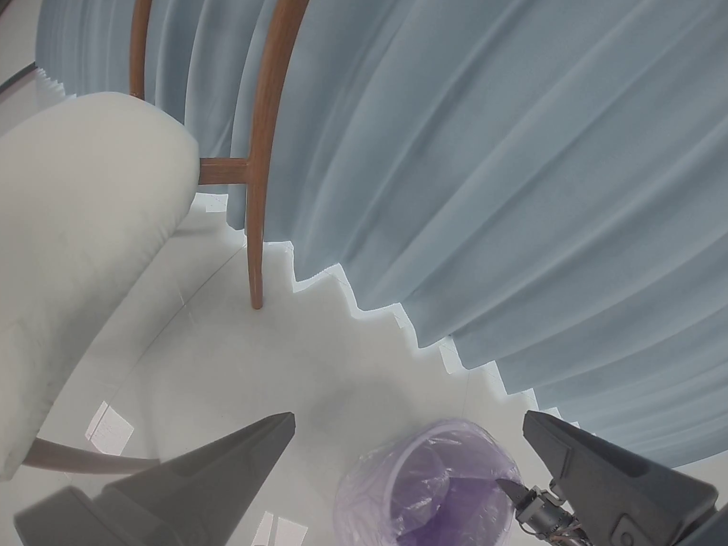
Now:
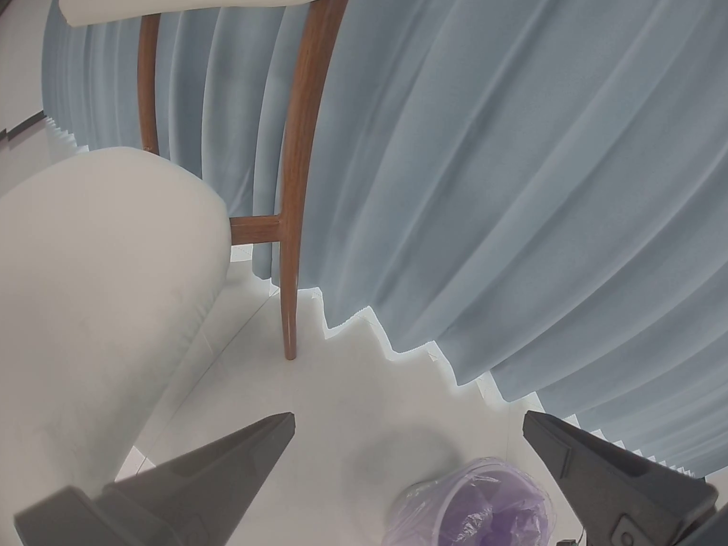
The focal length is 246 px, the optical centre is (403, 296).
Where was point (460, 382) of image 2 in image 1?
[422, 344]
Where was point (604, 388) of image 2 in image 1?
[562, 366]
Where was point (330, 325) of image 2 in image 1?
[298, 278]
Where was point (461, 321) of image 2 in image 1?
[427, 285]
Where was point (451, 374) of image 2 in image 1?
[413, 336]
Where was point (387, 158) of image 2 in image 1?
[359, 112]
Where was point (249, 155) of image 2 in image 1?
[231, 105]
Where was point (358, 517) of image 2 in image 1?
[311, 467]
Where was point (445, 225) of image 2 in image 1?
[415, 185]
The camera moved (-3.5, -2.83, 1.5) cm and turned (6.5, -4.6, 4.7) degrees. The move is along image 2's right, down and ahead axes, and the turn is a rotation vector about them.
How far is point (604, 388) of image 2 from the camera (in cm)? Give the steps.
Same point in image 1: (562, 366)
Lens distortion: too large to triangulate
Estimated depth ~ 55.4 cm
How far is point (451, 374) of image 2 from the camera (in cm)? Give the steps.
Same point in image 1: (413, 336)
Lens distortion: small
With the camera's turn undone = (413, 336) rotated by (-6.5, 4.6, -4.7) degrees = (438, 364)
Shift in x = 438 - 451 = -13 px
Pixels from centre = 438 - 403 = 35 px
Depth = (focal length * move right - pixels from centre * move ahead) / shift = (246 * (-3.5) - 35 * 1.5) / (-13) = (-861 - 52.5) / (-13) = -913.5 / (-13) = 70.3 cm
